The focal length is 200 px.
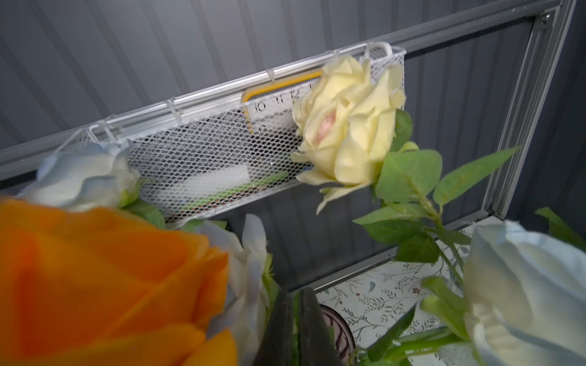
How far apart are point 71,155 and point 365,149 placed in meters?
0.205

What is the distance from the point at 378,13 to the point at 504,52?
0.954 feet

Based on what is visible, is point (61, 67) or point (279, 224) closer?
point (61, 67)

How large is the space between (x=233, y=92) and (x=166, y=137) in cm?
10.7

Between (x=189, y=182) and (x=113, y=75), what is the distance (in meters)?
0.166

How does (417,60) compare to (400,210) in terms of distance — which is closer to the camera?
(400,210)

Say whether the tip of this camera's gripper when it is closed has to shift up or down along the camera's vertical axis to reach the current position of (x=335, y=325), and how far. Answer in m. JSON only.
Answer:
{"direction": "down", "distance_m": 0.113}

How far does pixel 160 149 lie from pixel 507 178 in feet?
2.454

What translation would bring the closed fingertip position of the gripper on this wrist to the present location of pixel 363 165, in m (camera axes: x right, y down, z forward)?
(0.041, -0.060, 0.025)

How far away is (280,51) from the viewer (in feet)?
0.977

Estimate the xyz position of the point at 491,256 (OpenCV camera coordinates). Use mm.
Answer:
(91, 32, 94)

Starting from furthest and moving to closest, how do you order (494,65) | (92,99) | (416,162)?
(494,65) > (92,99) > (416,162)

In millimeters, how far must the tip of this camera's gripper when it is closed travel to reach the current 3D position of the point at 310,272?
481

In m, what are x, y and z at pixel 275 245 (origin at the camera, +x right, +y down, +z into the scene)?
(-0.041, 0.137, 0.480)

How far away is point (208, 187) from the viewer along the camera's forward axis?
257 mm

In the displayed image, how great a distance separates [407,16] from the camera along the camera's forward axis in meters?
0.316

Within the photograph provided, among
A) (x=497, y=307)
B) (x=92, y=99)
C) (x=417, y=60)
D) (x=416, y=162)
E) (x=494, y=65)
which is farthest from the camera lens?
(x=494, y=65)

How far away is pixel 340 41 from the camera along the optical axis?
12.19 inches

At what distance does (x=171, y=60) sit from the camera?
0.274 meters

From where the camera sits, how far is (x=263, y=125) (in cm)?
25.9

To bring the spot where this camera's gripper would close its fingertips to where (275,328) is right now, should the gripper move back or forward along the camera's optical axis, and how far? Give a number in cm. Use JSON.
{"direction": "back", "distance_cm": 2.5}

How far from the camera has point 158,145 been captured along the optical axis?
248 mm

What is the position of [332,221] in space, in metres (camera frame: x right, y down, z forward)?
(0.094, 0.085, 0.481)

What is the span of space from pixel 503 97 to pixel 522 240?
52.9 cm

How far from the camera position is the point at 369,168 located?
0.122 m

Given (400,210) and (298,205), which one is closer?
(400,210)

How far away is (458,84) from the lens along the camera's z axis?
40.1 centimetres
